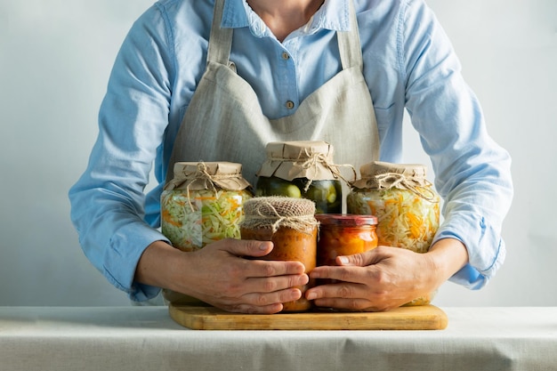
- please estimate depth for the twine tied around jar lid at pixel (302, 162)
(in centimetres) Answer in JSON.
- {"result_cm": 164.5}
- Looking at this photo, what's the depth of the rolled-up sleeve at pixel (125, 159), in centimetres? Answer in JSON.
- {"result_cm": 181.1}
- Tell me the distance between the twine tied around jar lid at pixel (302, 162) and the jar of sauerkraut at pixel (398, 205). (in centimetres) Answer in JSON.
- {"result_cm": 14.0}
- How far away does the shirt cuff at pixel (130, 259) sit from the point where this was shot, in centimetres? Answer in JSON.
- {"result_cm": 168.2}
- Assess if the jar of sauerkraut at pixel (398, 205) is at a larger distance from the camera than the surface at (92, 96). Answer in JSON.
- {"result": false}
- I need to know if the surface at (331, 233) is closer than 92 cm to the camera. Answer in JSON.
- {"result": false}
